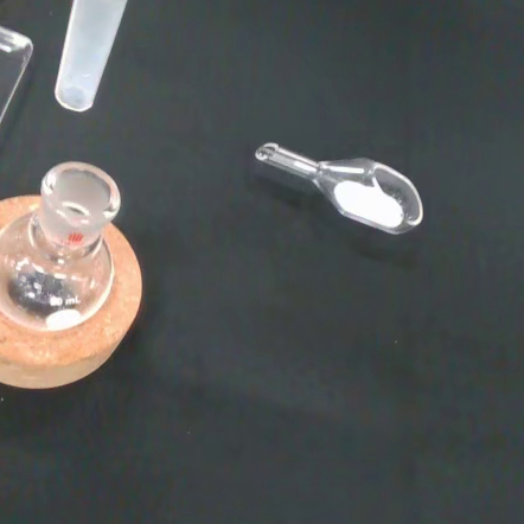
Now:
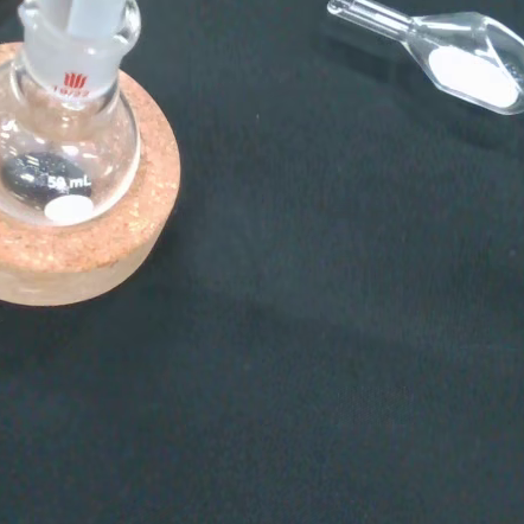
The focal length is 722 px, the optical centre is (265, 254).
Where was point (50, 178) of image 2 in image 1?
[51, 298]
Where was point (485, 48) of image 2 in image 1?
[373, 186]
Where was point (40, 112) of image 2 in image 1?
[46, 253]
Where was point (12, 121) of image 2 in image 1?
[26, 259]
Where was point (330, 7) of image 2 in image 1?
[257, 154]
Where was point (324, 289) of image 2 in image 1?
[250, 372]
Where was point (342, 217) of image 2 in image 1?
[264, 316]
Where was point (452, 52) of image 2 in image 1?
[353, 184]
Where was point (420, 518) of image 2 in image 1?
out of view
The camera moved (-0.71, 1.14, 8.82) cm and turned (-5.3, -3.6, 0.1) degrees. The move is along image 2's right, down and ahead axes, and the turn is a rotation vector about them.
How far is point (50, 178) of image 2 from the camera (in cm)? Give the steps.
Match in image 1: (51, 298)
Lens distortion: small
Without the rotation = (51, 298) rotated by (5.3, 3.6, -0.1) degrees = (100, 231)
Parallax in y = 231 - 178 = 53 px
Pixels from centre = 231 - 254 = -23 px
Depth = (focal length · move down - pixels from centre · move ahead) / parallax = (722 · 1.14 - (-23) · 8.82) / 53 = (823.08 - (-202.86)) / 53 = 1025.94 / 53 = 19.4 cm
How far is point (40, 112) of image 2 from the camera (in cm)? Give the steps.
Match in image 1: (46, 253)
Lens distortion: small
Without the rotation = (46, 253) rotated by (5.3, 3.6, -0.1) degrees = (94, 187)
Parallax in y = 187 - 112 = 75 px
Pixels from centre = 187 - 254 = -67 px
Depth = (focal length · move down - pixels from centre · move ahead) / parallax = (722 · 1.14 - (-67) · 8.82) / 75 = (823.08 - (-590.94)) / 75 = 1414.02 / 75 = 18.9 cm
